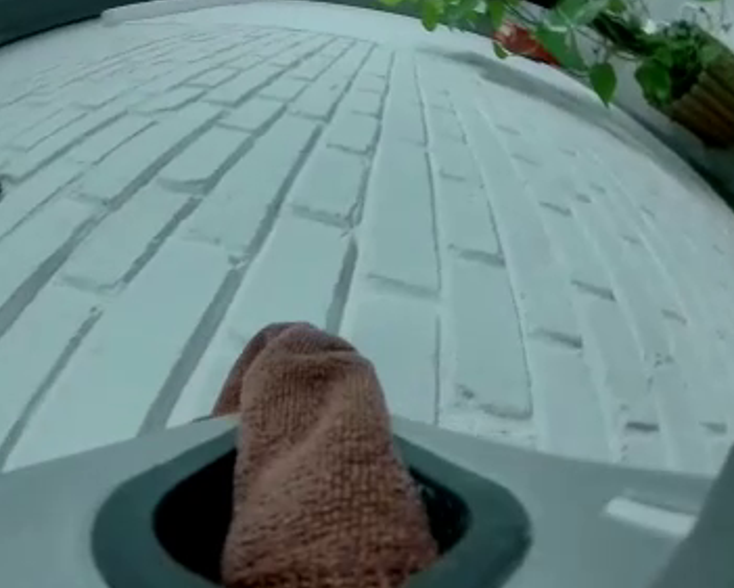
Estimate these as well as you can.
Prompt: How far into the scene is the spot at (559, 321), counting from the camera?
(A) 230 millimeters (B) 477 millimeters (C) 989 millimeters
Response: A

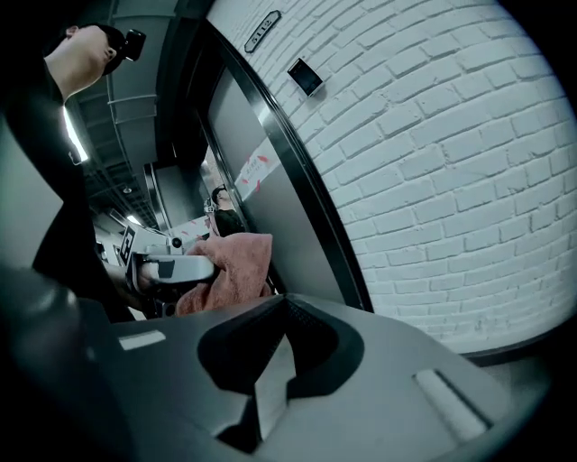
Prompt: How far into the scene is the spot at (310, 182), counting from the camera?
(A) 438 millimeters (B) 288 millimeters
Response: A

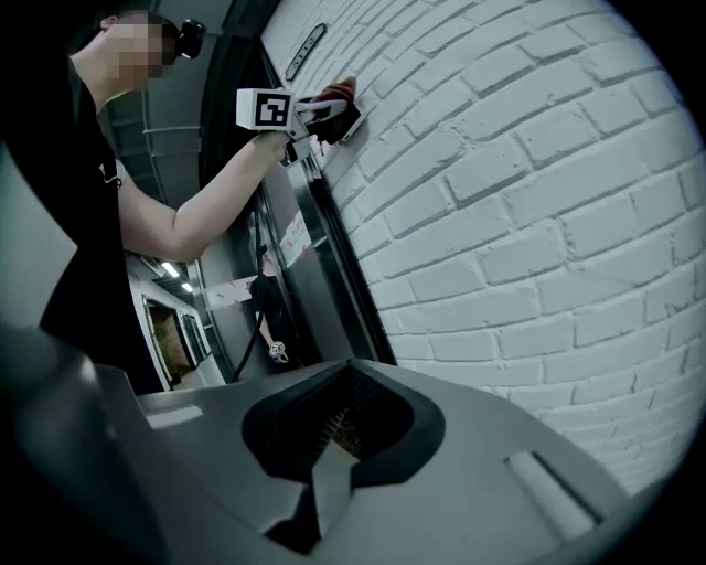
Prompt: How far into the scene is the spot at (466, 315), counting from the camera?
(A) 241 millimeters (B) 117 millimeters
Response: A

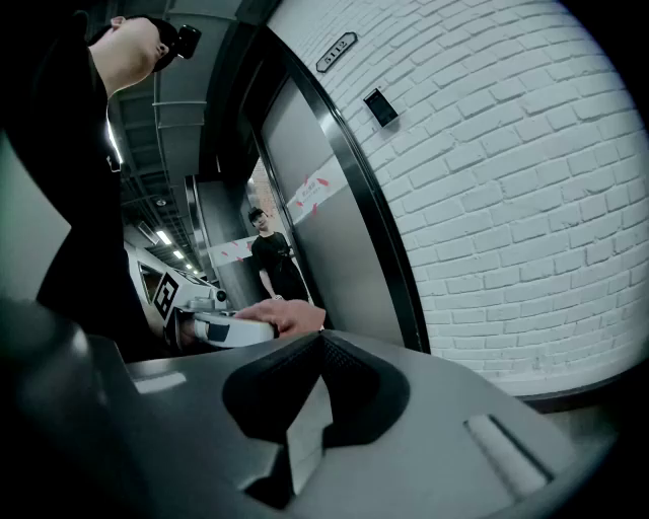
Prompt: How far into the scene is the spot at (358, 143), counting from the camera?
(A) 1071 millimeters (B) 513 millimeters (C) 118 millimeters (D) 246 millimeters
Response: B

